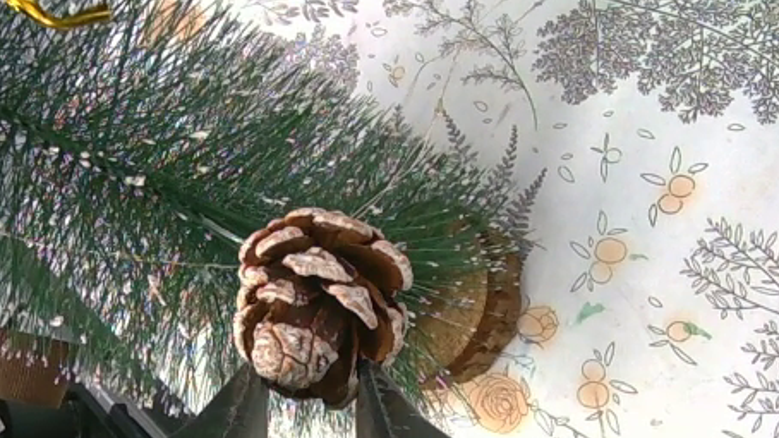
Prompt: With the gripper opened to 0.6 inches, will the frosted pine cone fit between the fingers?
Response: No

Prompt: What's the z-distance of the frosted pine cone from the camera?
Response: Approx. 5.2 inches

